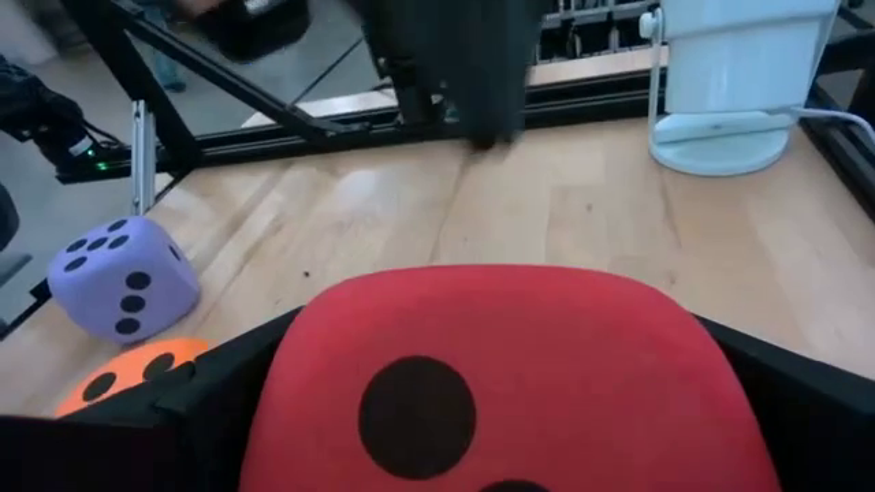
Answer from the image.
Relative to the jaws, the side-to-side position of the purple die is 25.6 centimeters left.
